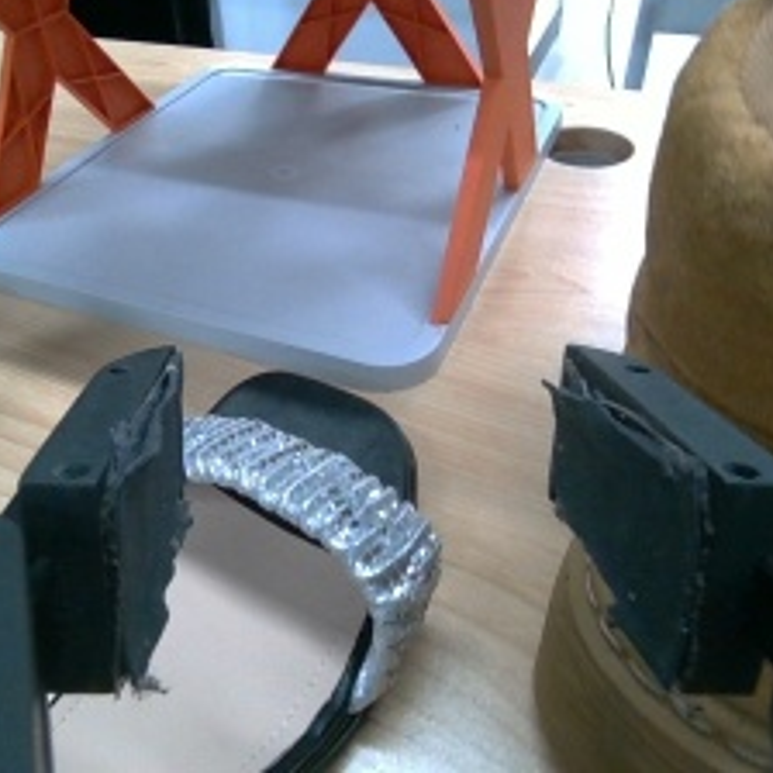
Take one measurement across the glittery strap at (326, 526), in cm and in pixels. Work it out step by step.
Real size ≈ 7.1 cm
Endpoints: (250, 419), (406, 639)
Size in pixels = √((406 - 250)² + (639 - 419)²) = 270 px
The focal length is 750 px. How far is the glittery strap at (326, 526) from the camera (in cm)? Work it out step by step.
Depth = focal length × real size / size in pixels = 750 × 7.1 / 270 = 19.7 cm
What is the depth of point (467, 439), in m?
0.254
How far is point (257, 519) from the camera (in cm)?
21.7
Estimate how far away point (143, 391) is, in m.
0.090
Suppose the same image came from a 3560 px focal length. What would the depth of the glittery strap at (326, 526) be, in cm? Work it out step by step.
Depth = focal length × real size / size in pixels = 3560 × 7.1 / 270 = 93.6 cm
